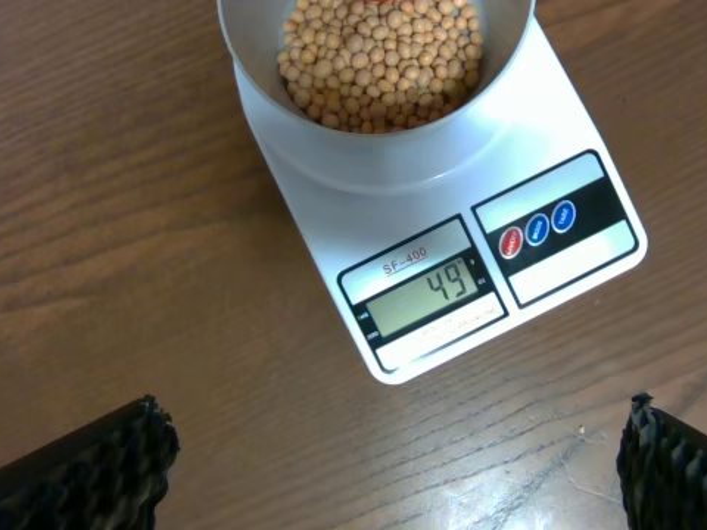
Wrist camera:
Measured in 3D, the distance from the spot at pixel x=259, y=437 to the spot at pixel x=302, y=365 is 43 millimeters.
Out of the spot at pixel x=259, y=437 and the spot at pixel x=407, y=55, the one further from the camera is the spot at pixel x=259, y=437.
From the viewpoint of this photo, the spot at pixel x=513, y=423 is 235 millimeters away.
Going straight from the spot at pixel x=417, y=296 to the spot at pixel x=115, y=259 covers 164 millimeters.
